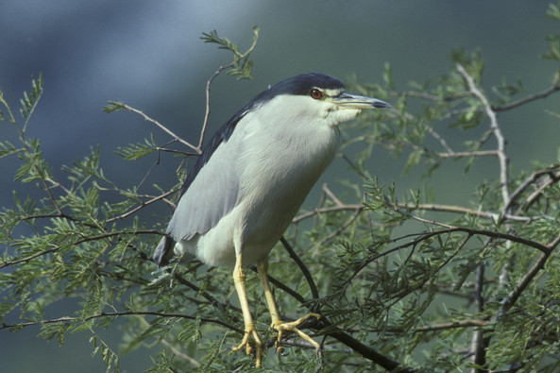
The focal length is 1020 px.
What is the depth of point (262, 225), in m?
1.346
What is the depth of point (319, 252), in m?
1.743
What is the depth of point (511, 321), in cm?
132.3
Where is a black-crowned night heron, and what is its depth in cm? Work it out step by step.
Location: (259, 184)
Edge pixels: (233, 348), (315, 74)
Size in pixels = sqrt((315 - 233)**2 + (348 - 74)**2) = 286 px
Real size ~ 38.0 cm
Distance from the camera = focal length * real size / size in pixels = 1020 * 38.0 / 286 = 135.5 cm
